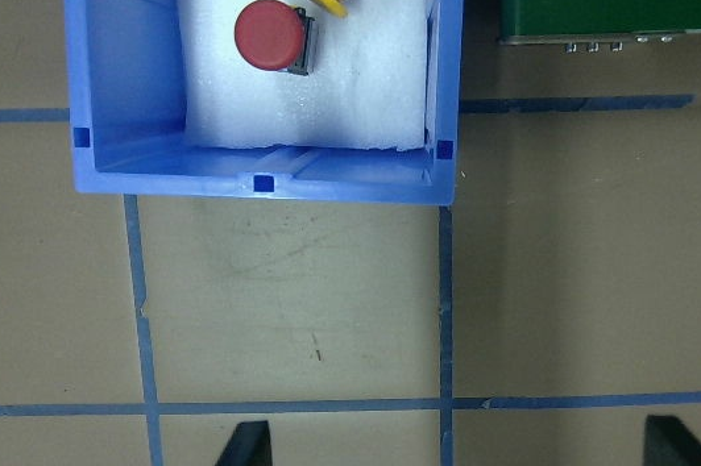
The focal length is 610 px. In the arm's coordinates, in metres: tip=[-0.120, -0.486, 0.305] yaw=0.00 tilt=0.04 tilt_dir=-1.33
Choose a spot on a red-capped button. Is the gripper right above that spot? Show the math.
Red-capped button: pixel (268, 28)
Spot straight below the gripper: (420, 229)
Offset right in the picture ≈ -0.084 m
Offset up in the picture ≈ 0.135 m
Picture right, in the arm's axes = (cos(yaw), sin(yaw)) = (cos(0.00), sin(0.00)) = (1.000, 0.000)
Picture up, in the arm's axes = (-sin(yaw), cos(yaw)) = (0.000, 1.000)
Move = offset right · picture right + offset up · picture up = -0.084 · (1.000, 0.000) + 0.135 · (0.000, 1.000) = (-0.084, 0.135) m
New position = tip + move = (-0.120, -0.486) + (-0.084, 0.135) = (-0.204, -0.351) m
Length of the move = √((-0.084)² + 0.135²) = 0.159 m
Lined up (within 0.02 m)? 0.159 ≥ 0.02, so no
